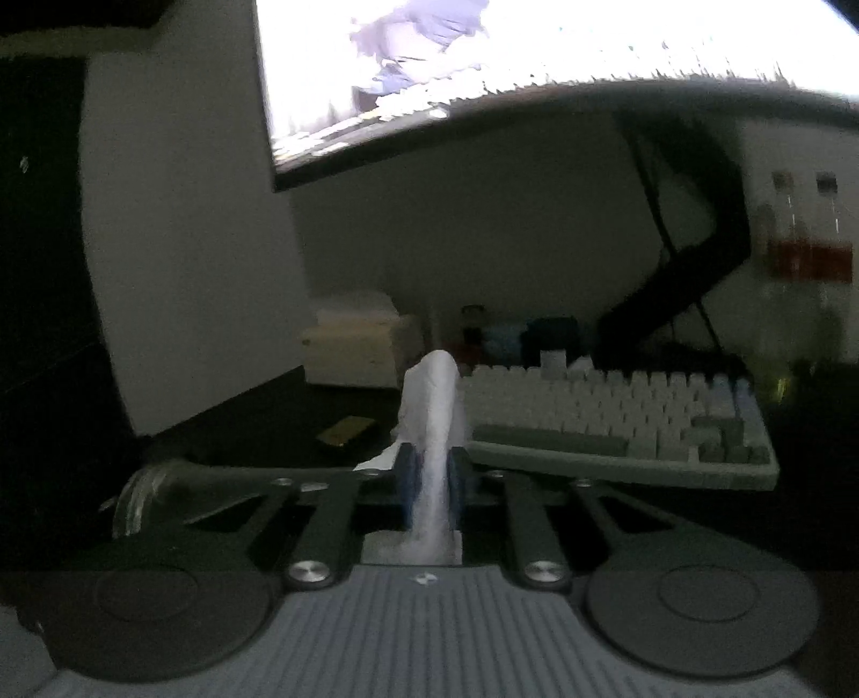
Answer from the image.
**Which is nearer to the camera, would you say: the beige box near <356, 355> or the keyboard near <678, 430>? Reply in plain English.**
Of the beige box near <356, 355> and the keyboard near <678, 430>, the one in front from the camera's view is the keyboard.

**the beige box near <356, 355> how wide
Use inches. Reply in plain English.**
The real width of the beige box near <356, 355> is roughly 3.1 in.

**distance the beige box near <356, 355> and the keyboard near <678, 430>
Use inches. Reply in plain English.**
The distance of the beige box near <356, 355> from the keyboard near <678, 430> is about 14.1 in.

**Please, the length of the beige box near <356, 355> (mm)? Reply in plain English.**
The object referred to as the beige box near <356, 355> is roughly 158 mm long.

